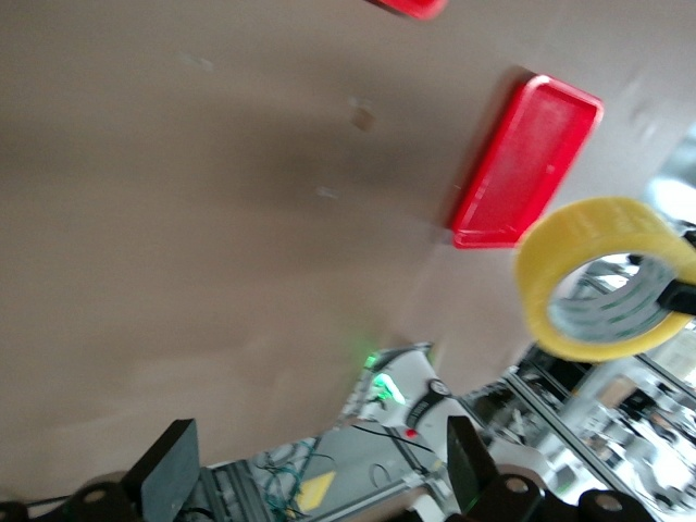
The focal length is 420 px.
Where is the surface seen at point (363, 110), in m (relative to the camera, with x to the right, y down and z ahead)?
(0.017, -0.211, 0.572)

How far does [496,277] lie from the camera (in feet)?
3.525

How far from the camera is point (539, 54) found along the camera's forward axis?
2.272 feet

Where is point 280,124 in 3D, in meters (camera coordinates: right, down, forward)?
(-0.088, -0.175, 0.520)

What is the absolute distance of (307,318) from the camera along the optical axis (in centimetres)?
76.4

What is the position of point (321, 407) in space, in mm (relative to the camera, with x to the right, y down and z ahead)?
(-70, 330, 980)

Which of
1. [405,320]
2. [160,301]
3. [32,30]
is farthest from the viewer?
[405,320]

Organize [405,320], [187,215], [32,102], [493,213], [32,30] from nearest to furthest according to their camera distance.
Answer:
[32,30] < [32,102] < [187,215] < [493,213] < [405,320]

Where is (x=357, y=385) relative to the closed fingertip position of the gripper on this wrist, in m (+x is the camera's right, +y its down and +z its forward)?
(0.024, 0.224, 0.844)

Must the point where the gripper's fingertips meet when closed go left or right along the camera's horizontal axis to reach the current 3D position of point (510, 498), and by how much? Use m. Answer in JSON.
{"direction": "right", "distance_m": 0.048}

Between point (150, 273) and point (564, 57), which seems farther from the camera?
point (564, 57)

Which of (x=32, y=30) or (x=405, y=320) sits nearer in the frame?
(x=32, y=30)

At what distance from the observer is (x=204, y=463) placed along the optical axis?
856mm

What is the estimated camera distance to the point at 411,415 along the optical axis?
96.9 cm

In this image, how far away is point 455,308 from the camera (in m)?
1.048

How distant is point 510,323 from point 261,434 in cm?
82.0

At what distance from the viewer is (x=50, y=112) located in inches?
15.33

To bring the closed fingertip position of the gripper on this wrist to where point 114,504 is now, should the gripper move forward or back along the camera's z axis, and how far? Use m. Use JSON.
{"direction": "back", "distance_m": 0.065}

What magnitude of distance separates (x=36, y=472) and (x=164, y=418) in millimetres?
184

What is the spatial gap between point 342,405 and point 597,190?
0.865m

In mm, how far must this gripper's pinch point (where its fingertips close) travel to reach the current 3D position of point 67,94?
405

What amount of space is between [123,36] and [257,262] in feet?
1.067

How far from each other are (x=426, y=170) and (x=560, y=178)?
40.0cm

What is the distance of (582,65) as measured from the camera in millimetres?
769

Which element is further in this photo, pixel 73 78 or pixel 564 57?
pixel 564 57

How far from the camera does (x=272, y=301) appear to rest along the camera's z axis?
691 millimetres

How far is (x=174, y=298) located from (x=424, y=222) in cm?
44.9
